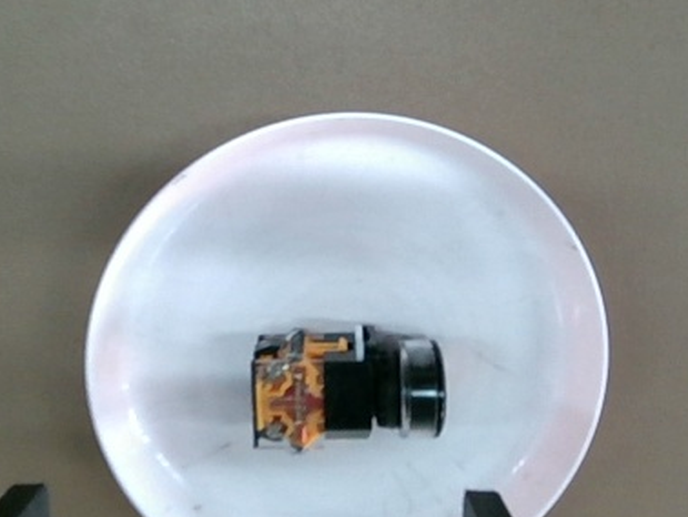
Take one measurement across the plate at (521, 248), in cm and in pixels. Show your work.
True size: about 18.4 cm
Opposite edges: (132, 501), (559, 213)
Apparent size = sqrt((559 - 132)^2 + (501 - 213)^2) = 515 px
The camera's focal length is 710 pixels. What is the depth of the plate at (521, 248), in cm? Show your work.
Depth = focal length * true size / apparent size = 710 * 18.4 / 515 = 25.4 cm
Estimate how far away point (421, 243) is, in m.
0.259
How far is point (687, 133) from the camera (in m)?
0.256
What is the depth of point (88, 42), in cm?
24.5
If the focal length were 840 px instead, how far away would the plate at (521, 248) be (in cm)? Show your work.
Depth = focal length * true size / apparent size = 840 * 18.4 / 515 = 30.0 cm
